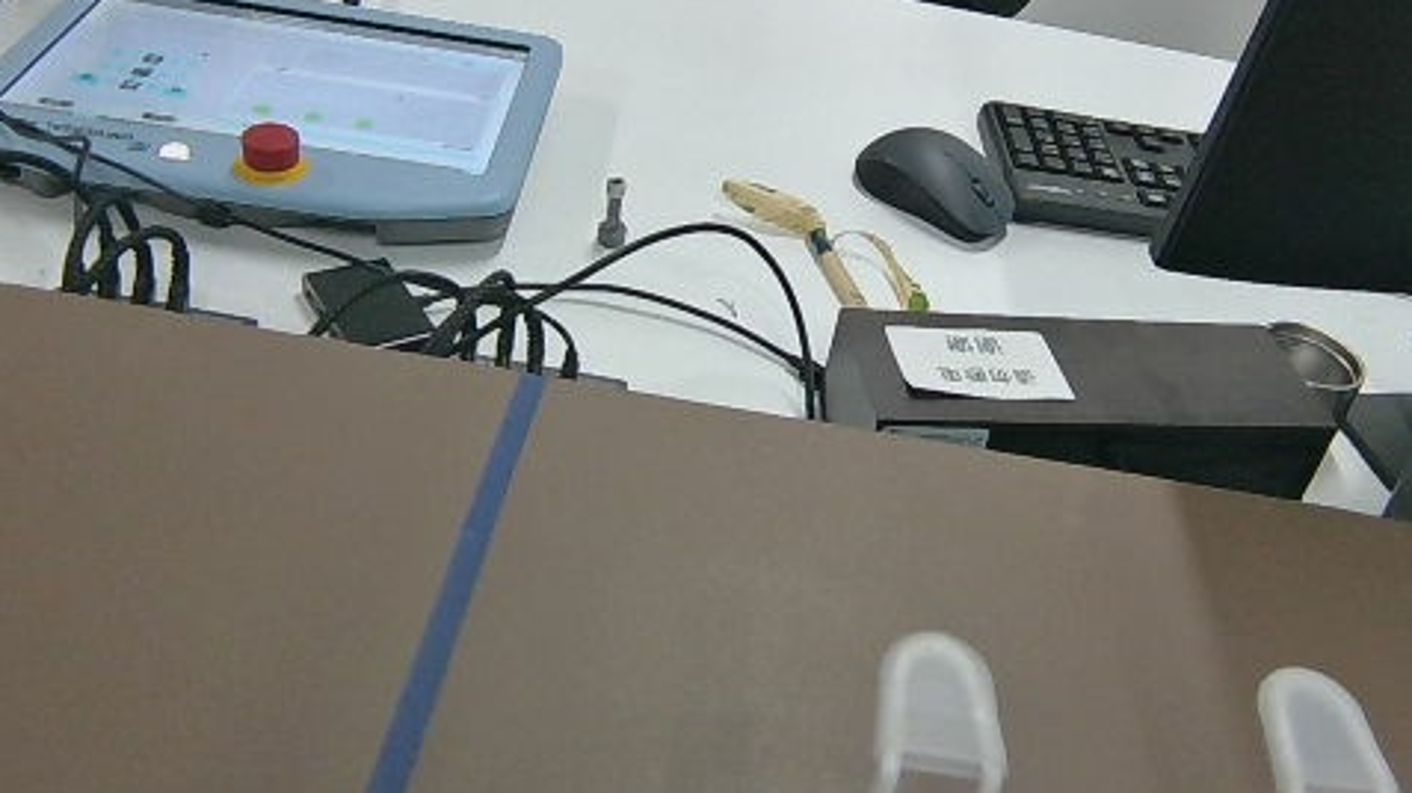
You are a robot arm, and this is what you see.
If the right half of the photo were blacked out, could you still see the part of the keyboard near [1081, 170]?
Options: yes | no
Answer:
no
If the camera were level and pointing due south, would the keyboard near [1081, 170] be toward the east or west?
Options: east | west
Answer:
west
